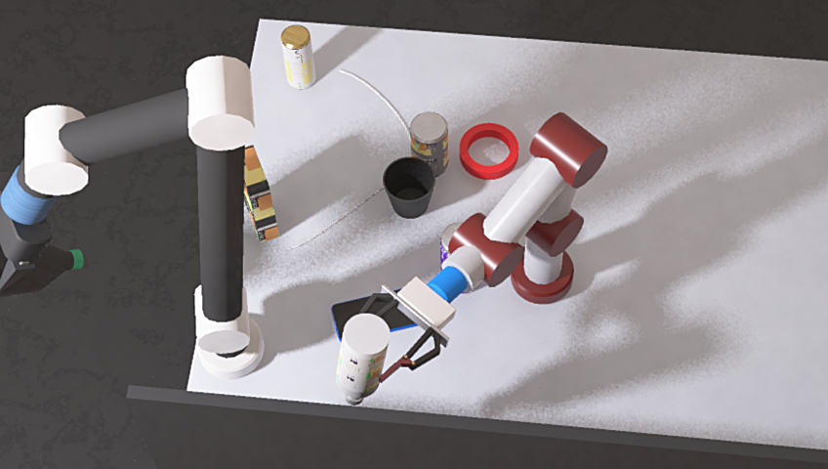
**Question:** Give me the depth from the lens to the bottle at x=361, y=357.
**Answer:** 7.6 feet.

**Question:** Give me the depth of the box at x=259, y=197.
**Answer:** 8.9 feet.

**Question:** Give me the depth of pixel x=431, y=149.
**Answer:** 9.2 feet.

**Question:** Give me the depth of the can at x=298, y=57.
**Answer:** 9.5 feet.

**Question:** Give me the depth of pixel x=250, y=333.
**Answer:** 8.9 feet.

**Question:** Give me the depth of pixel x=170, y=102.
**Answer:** 6.9 feet.

